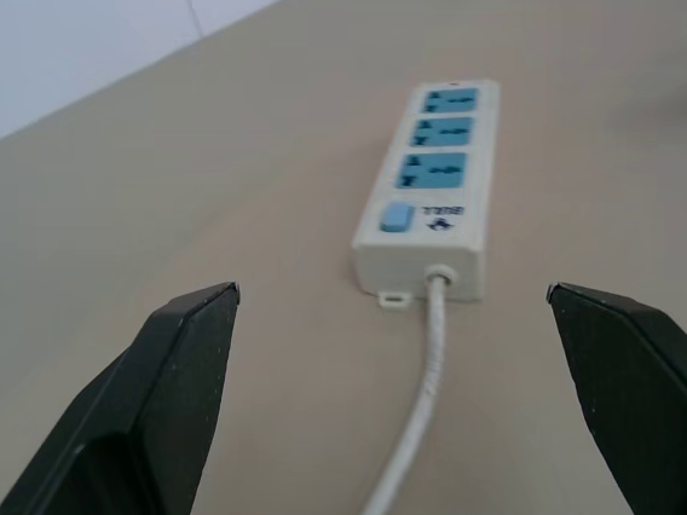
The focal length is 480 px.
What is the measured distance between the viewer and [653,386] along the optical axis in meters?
0.07

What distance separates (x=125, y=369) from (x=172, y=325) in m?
0.01

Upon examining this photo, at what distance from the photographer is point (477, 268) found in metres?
0.21

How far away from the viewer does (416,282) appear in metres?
0.23

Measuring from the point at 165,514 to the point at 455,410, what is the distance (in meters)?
0.13

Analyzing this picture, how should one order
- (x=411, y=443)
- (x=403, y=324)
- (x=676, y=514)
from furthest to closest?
(x=403, y=324) → (x=411, y=443) → (x=676, y=514)

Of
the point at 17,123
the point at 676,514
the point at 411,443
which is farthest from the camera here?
the point at 17,123

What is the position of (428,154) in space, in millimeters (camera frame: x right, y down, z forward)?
(47, -56, 261)

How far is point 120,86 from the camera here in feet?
2.03

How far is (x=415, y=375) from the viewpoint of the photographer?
0.20 meters

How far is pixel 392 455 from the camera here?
172mm

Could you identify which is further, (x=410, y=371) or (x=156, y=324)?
(x=410, y=371)

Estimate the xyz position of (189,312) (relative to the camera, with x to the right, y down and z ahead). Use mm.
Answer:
(-25, 9, 78)

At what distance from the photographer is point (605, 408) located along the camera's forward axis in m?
0.08

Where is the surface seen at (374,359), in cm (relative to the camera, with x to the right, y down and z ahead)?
(1.4, 4.5, 21.1)

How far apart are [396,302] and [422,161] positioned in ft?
0.26

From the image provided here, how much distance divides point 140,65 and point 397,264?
21.89 inches

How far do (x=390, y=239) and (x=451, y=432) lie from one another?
8.7 centimetres

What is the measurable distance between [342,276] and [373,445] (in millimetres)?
102

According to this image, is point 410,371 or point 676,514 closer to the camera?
point 676,514

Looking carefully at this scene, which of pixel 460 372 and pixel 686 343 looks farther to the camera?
pixel 460 372

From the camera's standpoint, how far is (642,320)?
0.07 m

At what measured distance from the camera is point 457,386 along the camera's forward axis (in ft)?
0.62
